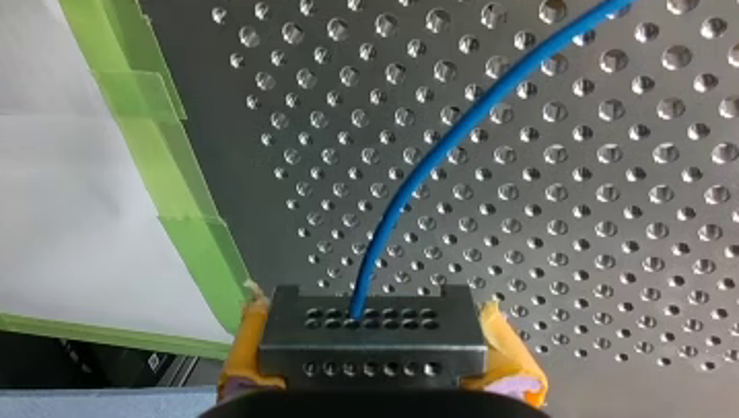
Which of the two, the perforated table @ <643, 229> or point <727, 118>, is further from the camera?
The perforated table @ <643, 229>
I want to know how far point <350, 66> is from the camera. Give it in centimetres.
26 centimetres
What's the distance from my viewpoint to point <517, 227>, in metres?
0.29 metres
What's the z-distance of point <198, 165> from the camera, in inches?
13 inches
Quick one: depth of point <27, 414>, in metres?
0.49 metres
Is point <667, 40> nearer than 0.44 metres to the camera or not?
Yes
